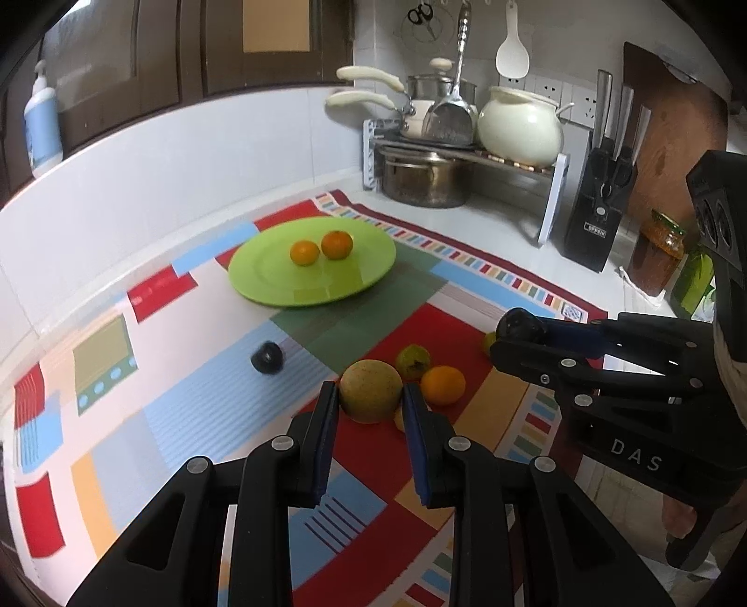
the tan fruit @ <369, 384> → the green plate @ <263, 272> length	28.9 cm
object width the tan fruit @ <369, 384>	2.5 cm
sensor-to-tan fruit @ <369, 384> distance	10.9 cm
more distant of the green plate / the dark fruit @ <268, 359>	The green plate
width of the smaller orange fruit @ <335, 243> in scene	4.1 cm
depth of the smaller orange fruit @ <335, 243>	35.6 cm
